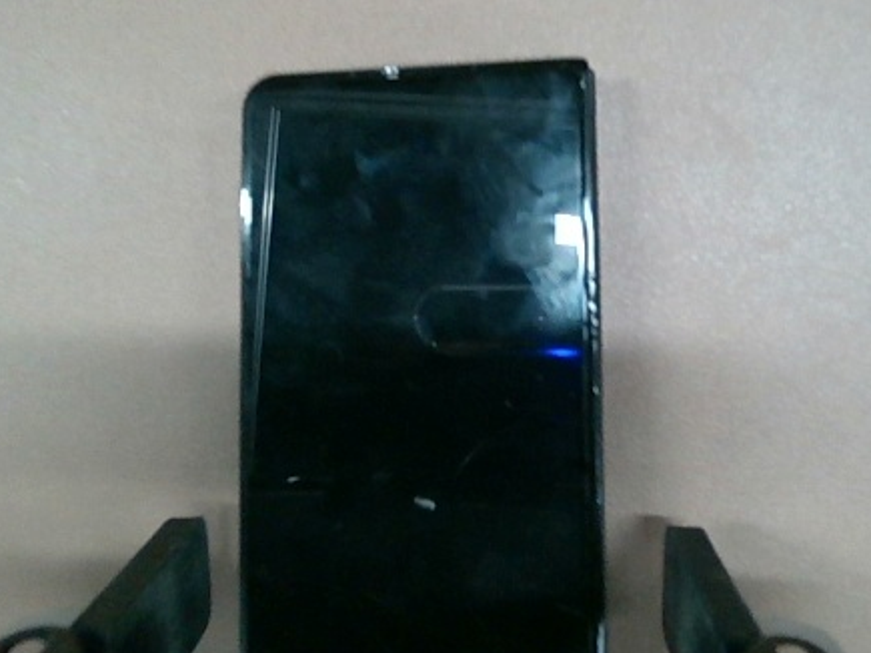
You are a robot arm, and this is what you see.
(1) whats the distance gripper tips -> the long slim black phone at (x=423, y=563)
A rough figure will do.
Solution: 1 in
